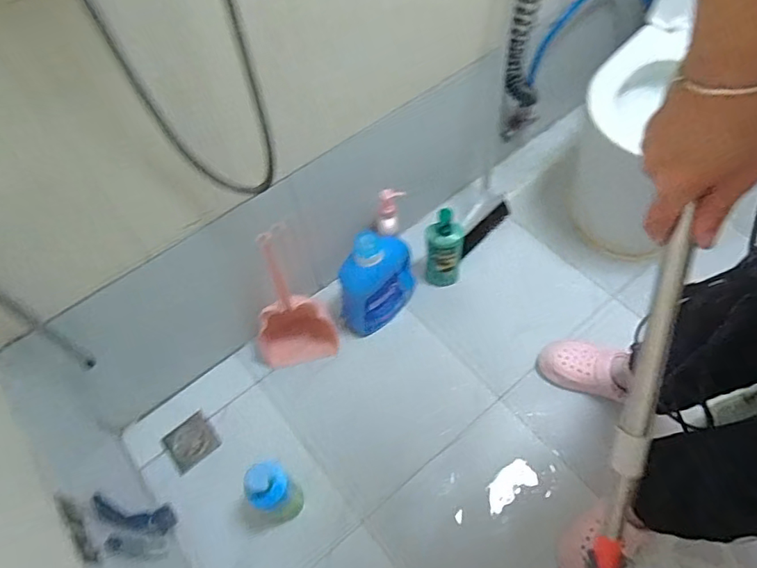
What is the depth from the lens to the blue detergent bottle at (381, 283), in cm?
122.7
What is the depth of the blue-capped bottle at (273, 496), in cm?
103.2
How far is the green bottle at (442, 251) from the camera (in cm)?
128.4
